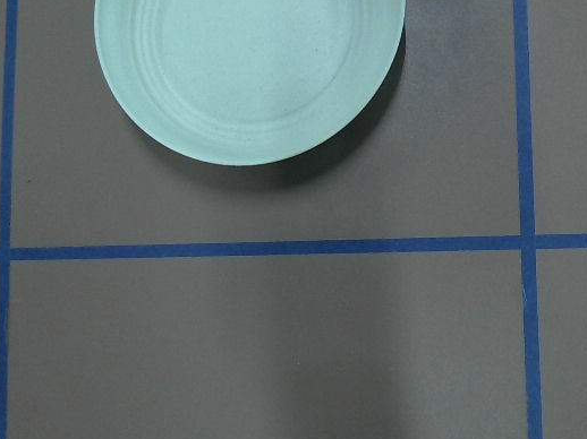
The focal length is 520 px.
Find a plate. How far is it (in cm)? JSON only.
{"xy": [239, 59], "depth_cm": 39.9}
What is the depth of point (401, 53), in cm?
39.1
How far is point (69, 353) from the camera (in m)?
0.41
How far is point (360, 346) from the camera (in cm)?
38.5
